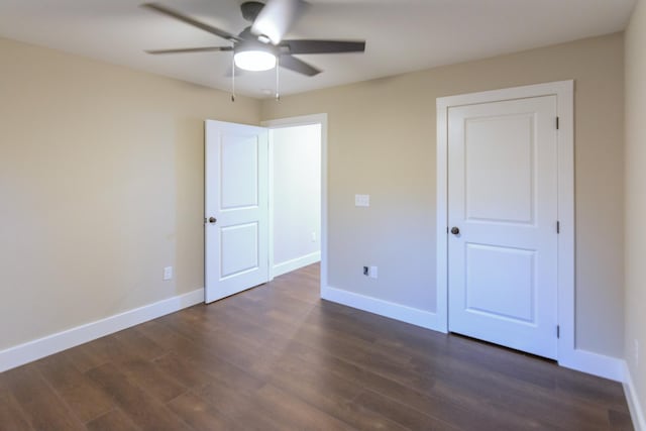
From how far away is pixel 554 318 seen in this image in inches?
101

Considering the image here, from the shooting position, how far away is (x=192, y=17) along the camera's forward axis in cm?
206

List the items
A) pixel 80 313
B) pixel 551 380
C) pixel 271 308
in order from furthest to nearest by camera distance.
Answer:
pixel 271 308 → pixel 80 313 → pixel 551 380

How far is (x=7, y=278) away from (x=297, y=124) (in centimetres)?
292

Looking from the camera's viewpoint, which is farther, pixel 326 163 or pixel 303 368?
pixel 326 163

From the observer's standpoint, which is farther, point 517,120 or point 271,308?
point 271,308

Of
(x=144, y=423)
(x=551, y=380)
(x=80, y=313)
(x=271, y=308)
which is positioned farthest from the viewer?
(x=271, y=308)

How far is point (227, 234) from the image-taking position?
391 cm

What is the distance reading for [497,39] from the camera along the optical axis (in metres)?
2.41

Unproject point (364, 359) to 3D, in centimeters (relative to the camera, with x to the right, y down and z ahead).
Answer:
(32, 109, 261)

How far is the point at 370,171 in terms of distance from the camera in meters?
3.46

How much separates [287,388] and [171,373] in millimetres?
848

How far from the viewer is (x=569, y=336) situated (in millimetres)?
2486

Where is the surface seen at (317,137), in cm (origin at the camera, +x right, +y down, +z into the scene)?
(-9, -125, 556)

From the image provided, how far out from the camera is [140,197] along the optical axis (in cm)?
323

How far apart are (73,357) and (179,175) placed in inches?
71.1

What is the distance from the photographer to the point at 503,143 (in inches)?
106

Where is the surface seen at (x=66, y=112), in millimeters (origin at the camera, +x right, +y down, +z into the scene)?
(-2027, -812, 2717)

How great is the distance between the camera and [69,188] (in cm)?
276

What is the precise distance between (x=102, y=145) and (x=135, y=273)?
1181 mm

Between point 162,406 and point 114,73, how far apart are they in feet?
8.81

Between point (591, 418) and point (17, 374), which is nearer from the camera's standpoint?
point (591, 418)

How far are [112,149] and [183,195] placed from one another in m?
0.78
